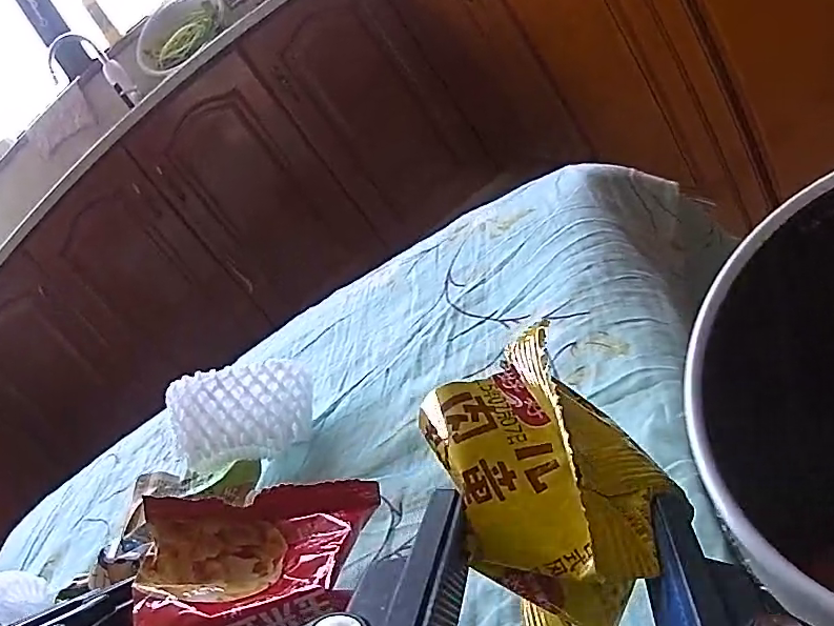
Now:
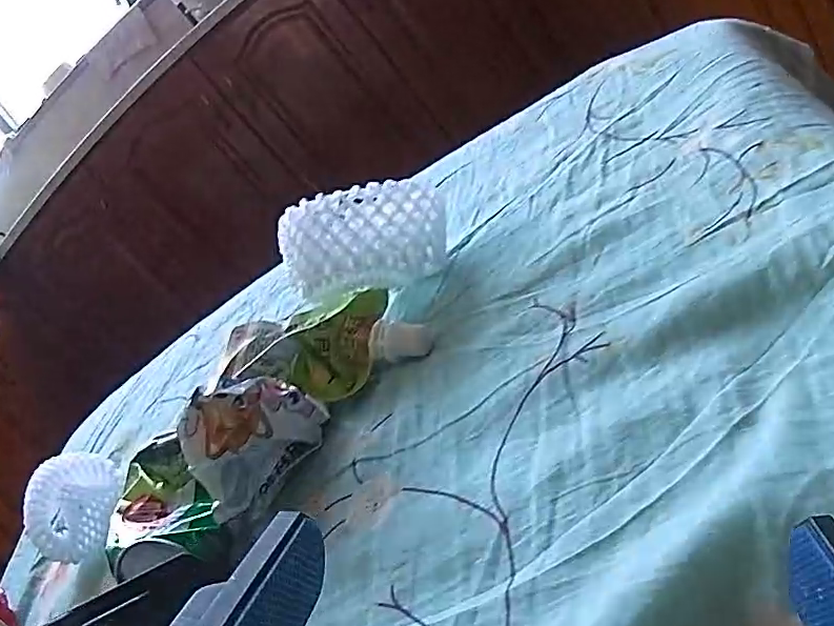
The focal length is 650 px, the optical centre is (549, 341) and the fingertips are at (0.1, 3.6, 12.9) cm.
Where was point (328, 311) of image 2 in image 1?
[210, 479]
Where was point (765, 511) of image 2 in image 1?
out of view
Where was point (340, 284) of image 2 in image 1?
[217, 457]
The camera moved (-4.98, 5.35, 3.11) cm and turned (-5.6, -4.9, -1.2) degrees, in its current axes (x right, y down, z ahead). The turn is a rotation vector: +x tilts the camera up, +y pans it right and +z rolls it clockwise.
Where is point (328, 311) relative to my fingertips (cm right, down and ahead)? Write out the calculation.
In image 1: (210, 479)
Lens distortion: too large to triangulate
Estimated depth ≈ 31.0 cm
Right of the camera ≈ -11.0 cm
Down from the camera ≈ -1.5 cm
Offset = (right, down, depth) - fingertips = (-11.0, -1.5, 31.0) - (0.1, 3.6, 12.9) = (-11.1, -5.1, 18.1) cm
Would closing now pinch that exact spot? no
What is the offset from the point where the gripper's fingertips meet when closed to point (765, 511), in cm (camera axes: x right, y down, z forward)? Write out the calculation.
In image 1: out of view, so can't triangulate
Estimated depth ≈ 13.9 cm
Right of the camera ≈ 4.9 cm
Down from the camera ≈ 3.9 cm
Offset = (right, down, depth) - fingertips = (4.9, 3.9, 13.9) - (0.1, 3.6, 12.9) = (4.8, 0.3, 1.0) cm
Would closing now pinch that exact spot? maybe
